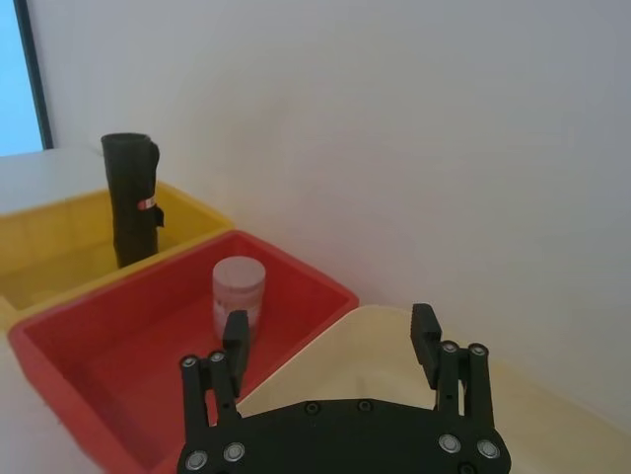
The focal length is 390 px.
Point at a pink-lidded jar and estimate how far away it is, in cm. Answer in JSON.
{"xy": [238, 276], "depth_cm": 35.8}
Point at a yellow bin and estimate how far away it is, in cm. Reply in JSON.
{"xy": [57, 256], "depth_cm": 47.0}
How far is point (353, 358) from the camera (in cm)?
37.5
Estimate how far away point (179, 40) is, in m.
0.50
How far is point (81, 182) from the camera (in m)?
0.66
